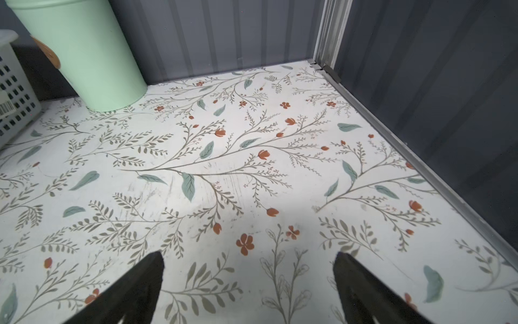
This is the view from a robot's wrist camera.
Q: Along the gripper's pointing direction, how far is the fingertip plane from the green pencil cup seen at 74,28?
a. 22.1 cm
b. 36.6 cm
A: a
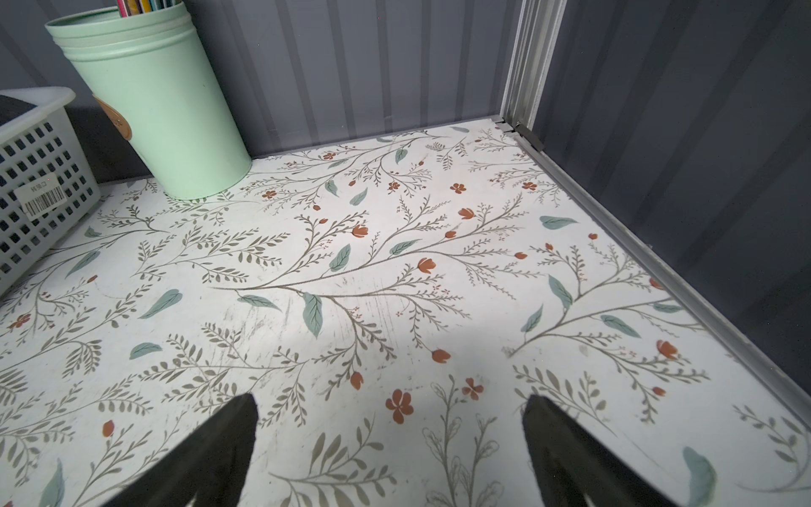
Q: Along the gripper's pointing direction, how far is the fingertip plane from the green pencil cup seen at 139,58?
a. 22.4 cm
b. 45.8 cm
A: a
